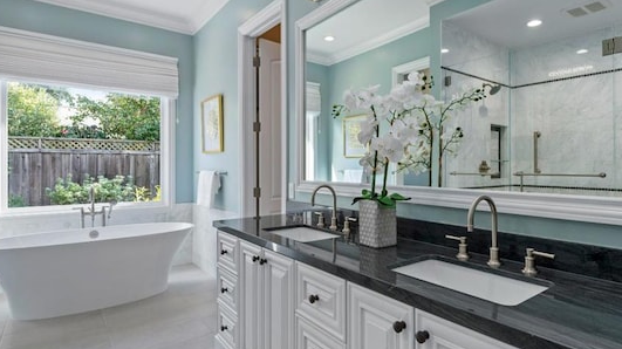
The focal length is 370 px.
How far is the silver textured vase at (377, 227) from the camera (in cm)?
154.2
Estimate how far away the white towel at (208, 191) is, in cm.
374.4
